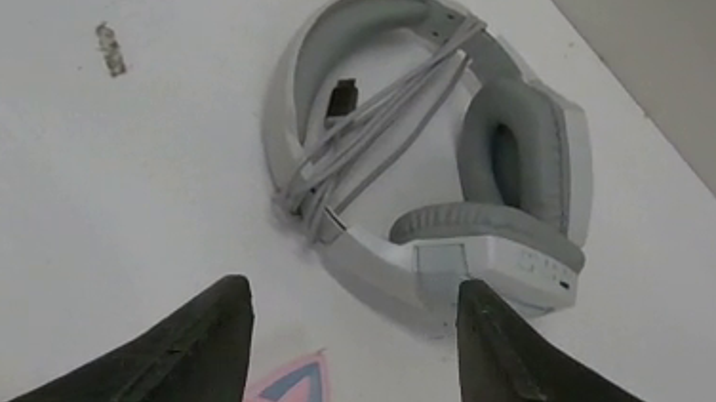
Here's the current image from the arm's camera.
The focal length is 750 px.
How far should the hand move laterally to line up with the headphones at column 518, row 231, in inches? right 3.1 in
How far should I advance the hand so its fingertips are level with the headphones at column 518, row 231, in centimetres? 16.7 cm
